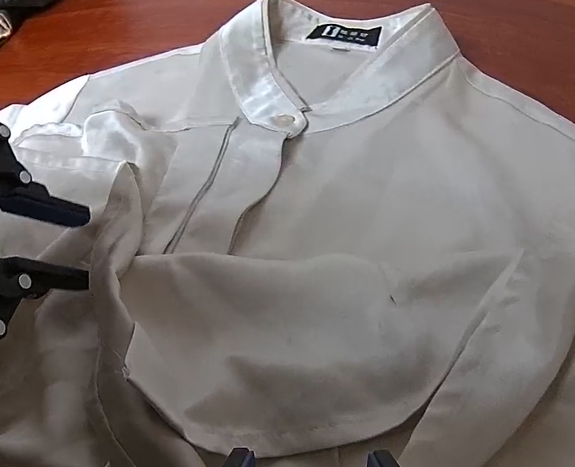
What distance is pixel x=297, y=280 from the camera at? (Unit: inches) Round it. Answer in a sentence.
The range from the camera to pixel x=297, y=280 is 10 inches.
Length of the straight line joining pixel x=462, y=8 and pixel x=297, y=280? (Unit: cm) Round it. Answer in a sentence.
Taking depth into account, pixel x=462, y=8 and pixel x=297, y=280 are 29 centimetres apart.
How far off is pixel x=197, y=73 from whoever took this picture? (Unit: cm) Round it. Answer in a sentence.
The camera sees pixel x=197, y=73 at a depth of 38 centimetres.
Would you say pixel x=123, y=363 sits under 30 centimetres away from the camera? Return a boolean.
true
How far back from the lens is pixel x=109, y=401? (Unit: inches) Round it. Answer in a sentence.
Looking through the camera, pixel x=109, y=401 is about 8 inches away.
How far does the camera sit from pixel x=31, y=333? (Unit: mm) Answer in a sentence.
Relative to the camera, pixel x=31, y=333 sits at a depth of 256 millimetres.
